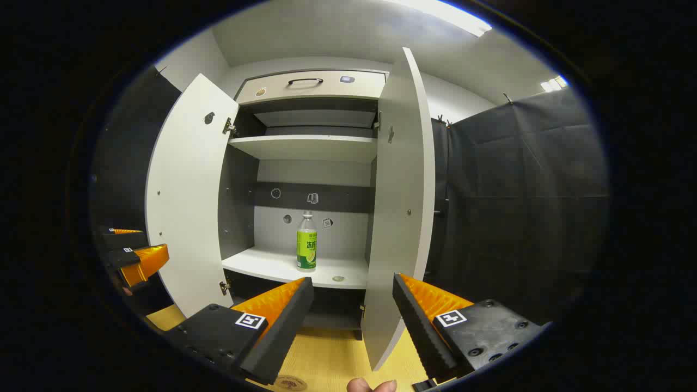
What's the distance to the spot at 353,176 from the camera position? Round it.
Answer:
I'd estimate 0.75 meters.
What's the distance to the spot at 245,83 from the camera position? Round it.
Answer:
I'd estimate 0.41 meters.
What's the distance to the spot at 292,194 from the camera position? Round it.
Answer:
I'd estimate 0.73 meters.
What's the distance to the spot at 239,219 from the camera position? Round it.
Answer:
I'd estimate 0.57 meters.
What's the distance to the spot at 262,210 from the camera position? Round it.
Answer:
I'd estimate 0.73 meters.
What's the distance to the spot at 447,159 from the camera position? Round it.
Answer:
I'd estimate 1.13 meters.
